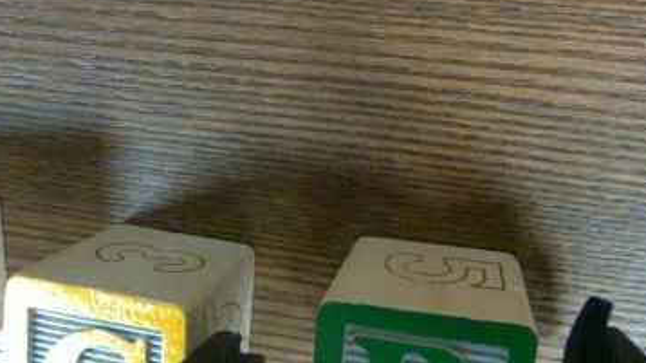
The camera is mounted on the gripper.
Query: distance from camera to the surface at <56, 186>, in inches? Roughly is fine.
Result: The z-distance from the camera to the surface at <56, 186> is 5 inches.
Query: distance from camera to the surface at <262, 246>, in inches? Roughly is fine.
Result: The z-distance from the camera to the surface at <262, 246> is 5 inches.
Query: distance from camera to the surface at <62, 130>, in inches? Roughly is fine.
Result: The z-distance from the camera to the surface at <62, 130> is 5 inches.
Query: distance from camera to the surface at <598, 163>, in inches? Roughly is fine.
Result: The z-distance from the camera to the surface at <598, 163> is 4 inches.
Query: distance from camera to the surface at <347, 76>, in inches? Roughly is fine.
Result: The z-distance from the camera to the surface at <347, 76> is 4 inches.
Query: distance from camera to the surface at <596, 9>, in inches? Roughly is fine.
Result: The z-distance from the camera to the surface at <596, 9> is 4 inches.
